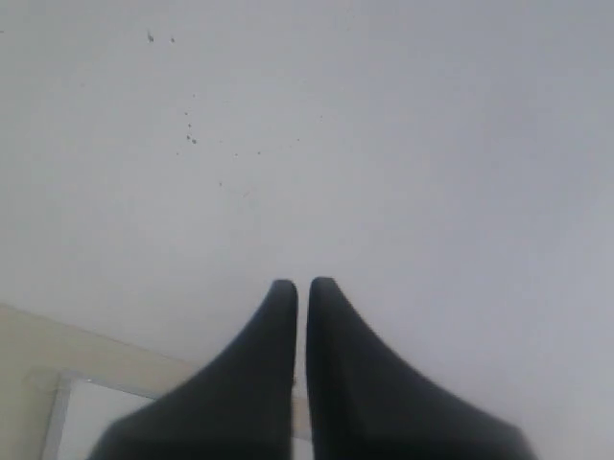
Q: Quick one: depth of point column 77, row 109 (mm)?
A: 582 mm.
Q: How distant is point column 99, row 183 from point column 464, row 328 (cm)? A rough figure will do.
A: 62 cm.
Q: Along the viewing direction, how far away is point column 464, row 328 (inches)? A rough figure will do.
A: 32 in.
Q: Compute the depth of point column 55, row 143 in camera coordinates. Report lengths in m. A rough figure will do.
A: 0.59 m.
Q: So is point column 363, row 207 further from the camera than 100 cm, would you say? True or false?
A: False.
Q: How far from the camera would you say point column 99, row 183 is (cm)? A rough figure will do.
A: 62 cm.
